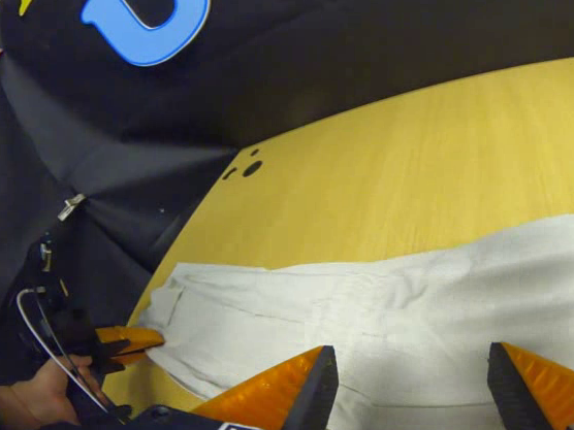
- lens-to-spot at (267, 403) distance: 4.1 inches
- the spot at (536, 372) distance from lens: 3.4 inches
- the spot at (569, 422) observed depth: 2.0 inches
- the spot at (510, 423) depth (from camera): 3.1 inches
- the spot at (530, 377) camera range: 3.3 inches
